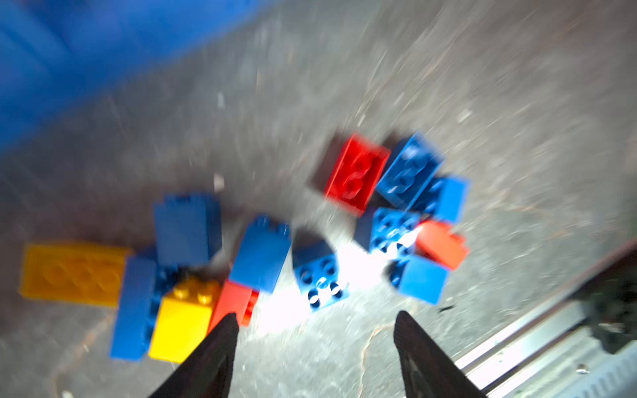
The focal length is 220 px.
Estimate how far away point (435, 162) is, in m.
0.177
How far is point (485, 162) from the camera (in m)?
0.206
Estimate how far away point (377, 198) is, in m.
0.196
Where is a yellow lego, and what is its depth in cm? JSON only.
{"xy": [186, 307], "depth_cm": 15.1}
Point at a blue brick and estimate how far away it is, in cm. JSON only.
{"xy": [414, 162], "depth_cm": 17.7}
